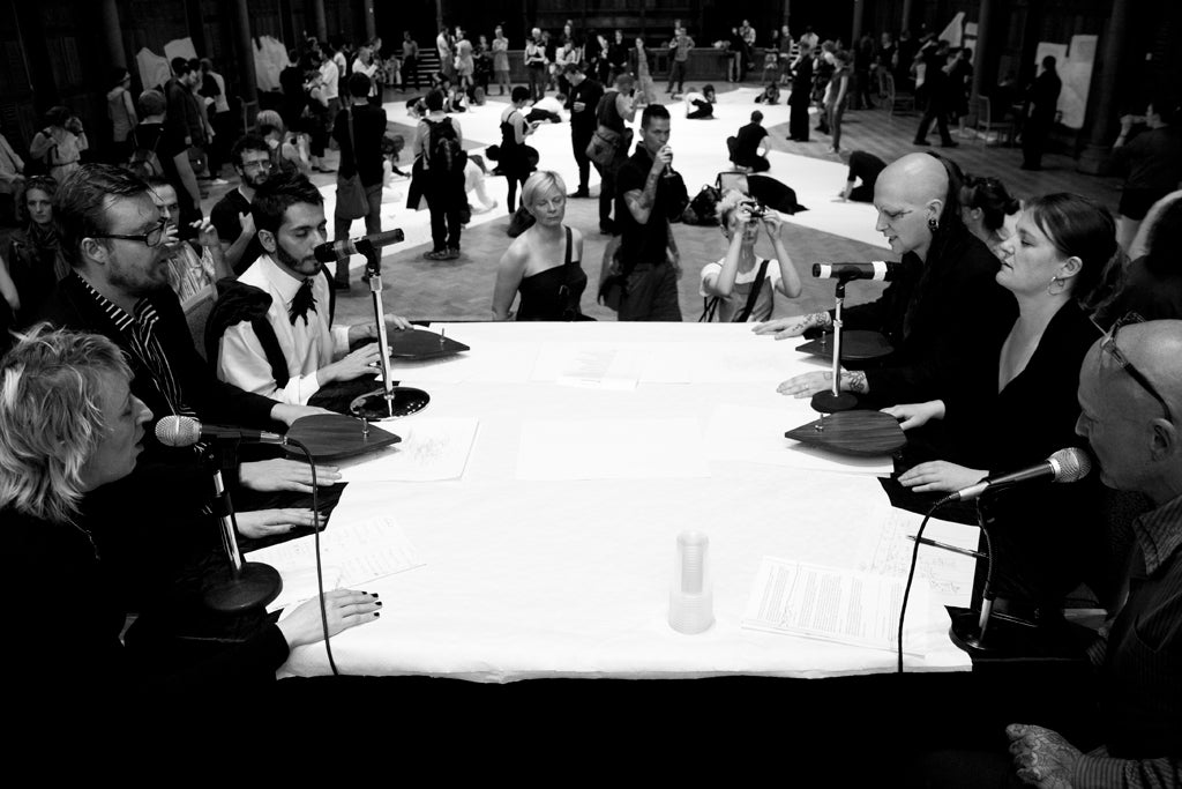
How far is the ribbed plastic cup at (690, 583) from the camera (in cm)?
190.5
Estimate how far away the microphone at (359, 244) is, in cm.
287.9
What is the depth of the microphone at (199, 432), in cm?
181.1
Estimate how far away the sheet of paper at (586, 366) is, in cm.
329.7
